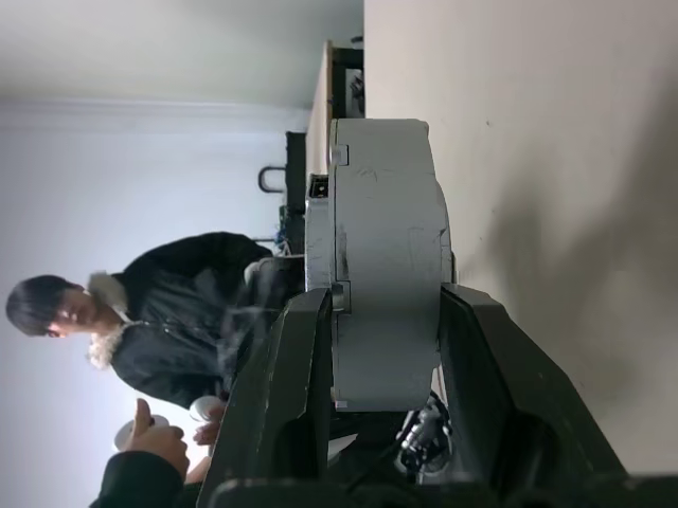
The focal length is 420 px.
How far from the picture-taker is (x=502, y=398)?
63 millimetres

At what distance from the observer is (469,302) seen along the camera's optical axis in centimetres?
8.3

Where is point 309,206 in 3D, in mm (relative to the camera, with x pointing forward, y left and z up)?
(115, 7, 13)

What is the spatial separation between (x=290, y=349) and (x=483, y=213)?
200 mm

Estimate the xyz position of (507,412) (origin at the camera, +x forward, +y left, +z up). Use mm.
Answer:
(61, -26, -23)

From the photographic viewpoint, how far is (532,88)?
7.77 inches

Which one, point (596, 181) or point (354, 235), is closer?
point (354, 235)

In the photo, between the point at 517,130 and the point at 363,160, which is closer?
the point at 363,160

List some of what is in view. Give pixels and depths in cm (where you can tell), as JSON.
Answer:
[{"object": "dark jacket", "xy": [181, 319]}, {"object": "housing", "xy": [387, 297], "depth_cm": 9.5}]

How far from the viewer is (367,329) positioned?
9.8 cm

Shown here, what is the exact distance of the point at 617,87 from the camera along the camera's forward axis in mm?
148

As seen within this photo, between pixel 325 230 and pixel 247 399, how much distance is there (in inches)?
2.07

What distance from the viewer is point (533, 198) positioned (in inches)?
7.68

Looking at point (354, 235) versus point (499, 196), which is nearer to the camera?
point (354, 235)

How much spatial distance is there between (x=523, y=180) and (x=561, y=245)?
43 mm

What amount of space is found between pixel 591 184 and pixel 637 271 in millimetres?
38

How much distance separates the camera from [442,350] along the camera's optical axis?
0.094 metres

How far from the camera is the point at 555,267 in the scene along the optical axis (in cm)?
17.9
